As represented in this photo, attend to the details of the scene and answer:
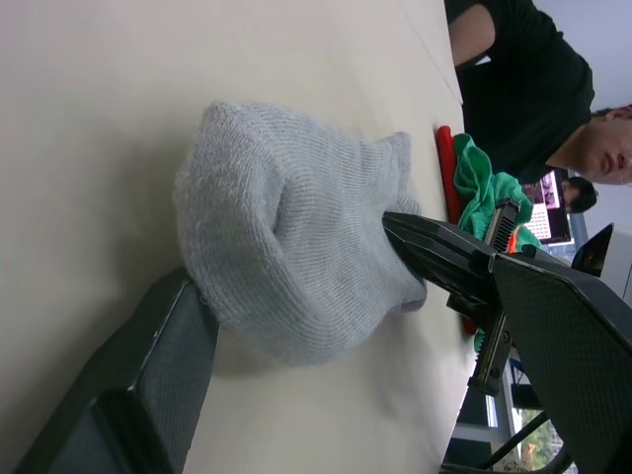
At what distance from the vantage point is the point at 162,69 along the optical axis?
91mm

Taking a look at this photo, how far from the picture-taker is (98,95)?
0.08 metres

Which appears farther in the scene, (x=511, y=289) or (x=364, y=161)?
(x=364, y=161)

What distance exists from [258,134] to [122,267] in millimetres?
37

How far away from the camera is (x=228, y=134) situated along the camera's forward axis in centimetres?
7.3

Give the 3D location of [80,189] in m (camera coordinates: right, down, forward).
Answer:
(-0.044, -0.009, 0.073)

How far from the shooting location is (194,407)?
0.235 feet

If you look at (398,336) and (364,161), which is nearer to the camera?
(364,161)

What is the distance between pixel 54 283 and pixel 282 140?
0.05 metres

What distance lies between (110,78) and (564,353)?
10.4 cm

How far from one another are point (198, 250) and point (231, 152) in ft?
0.06

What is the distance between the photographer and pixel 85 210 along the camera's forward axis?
2.87 inches

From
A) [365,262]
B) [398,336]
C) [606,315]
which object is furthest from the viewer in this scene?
[398,336]

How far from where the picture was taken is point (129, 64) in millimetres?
84

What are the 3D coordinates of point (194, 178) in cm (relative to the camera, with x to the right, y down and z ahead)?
(-2.3, -1.1, 7.2)

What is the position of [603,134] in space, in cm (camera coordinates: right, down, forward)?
(71.0, -25.1, 94.2)

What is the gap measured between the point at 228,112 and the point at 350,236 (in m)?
0.06

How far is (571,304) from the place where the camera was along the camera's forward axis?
0.227 ft

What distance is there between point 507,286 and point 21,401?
100mm

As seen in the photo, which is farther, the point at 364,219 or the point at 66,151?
the point at 364,219

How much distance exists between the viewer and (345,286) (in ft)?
0.38

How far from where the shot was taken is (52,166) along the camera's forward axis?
7.0cm

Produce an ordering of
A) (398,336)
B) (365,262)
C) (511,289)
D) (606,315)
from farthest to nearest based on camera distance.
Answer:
1. (398,336)
2. (365,262)
3. (511,289)
4. (606,315)
